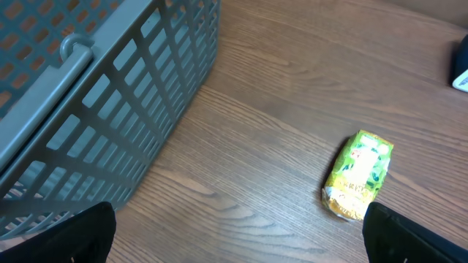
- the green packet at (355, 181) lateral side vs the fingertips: right
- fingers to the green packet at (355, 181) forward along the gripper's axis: 8.2 inches
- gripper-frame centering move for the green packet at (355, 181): 6.9 inches right, then 5.7 inches down
